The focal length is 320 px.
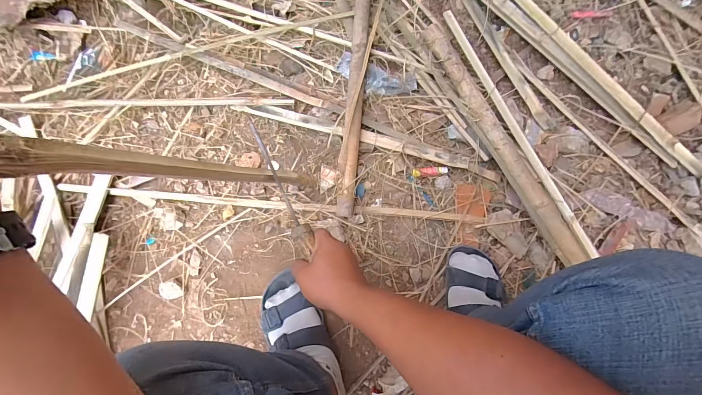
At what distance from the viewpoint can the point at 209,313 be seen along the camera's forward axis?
623mm

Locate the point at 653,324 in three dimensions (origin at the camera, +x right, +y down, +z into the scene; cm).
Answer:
(21.4, 9.0, 22.6)

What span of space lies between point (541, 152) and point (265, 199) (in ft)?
1.919

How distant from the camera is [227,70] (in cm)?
70.0

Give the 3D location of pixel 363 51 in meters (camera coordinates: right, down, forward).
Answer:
(0.025, -0.303, 0.665)

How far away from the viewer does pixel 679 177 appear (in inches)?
26.14

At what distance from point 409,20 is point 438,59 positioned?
12.7cm

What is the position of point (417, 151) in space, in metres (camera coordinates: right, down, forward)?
(0.139, -0.095, 0.665)

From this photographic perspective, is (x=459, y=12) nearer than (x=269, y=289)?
No

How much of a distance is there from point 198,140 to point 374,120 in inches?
15.25

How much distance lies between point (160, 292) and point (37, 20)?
2.230 feet

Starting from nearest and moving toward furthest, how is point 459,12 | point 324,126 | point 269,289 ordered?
point 269,289, point 324,126, point 459,12

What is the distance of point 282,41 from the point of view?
714mm

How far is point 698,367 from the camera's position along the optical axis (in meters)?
0.206

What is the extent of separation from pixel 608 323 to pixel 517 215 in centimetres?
44.7

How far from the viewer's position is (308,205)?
0.669 metres

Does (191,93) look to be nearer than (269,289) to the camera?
No

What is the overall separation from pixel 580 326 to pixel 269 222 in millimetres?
540

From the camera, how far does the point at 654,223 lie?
0.608 meters

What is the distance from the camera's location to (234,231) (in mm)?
667

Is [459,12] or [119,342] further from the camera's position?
[459,12]

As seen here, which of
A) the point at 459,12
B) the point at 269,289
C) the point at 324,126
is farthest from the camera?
the point at 459,12

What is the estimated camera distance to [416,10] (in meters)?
0.715
